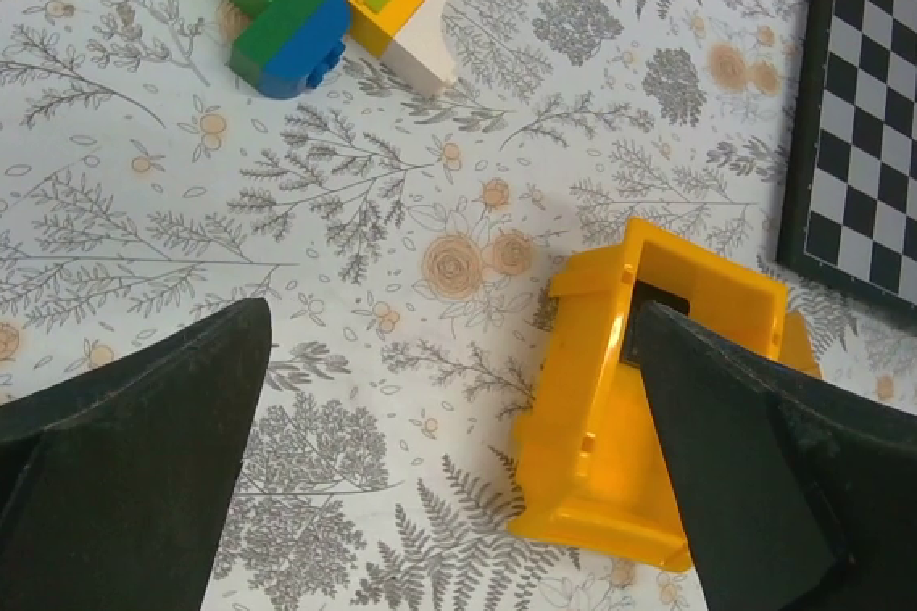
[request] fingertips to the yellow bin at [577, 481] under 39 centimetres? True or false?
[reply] True
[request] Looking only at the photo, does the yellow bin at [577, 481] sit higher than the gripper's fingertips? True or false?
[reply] False
